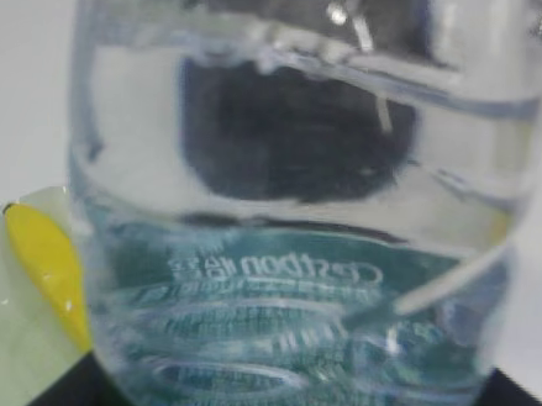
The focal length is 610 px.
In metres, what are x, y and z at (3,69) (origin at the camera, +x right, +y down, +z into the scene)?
(-0.301, -0.150, 0.687)

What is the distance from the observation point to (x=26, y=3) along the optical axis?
81.9cm

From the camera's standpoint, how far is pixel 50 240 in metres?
0.410

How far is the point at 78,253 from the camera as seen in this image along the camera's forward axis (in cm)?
41.4

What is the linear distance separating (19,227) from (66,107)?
0.243 metres

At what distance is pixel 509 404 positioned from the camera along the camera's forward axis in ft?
0.284

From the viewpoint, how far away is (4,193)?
0.527 metres

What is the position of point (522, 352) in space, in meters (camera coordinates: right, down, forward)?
(0.161, 0.096, 0.391)

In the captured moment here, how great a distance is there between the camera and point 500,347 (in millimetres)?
393

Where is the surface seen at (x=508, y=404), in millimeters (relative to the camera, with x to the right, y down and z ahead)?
(34, 28, 87)

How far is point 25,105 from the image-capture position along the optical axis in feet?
2.071

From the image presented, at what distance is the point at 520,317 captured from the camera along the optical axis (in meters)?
0.411

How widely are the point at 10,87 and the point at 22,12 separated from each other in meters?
0.189

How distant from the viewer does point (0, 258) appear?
420 mm
